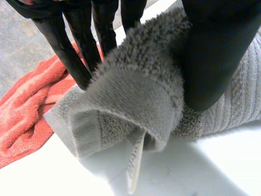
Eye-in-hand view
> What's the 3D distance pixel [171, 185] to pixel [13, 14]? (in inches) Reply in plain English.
About 24.3 inches.
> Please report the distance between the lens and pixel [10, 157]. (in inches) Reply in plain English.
Depth: 8.9 inches.
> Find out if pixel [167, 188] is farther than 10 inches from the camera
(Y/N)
N.
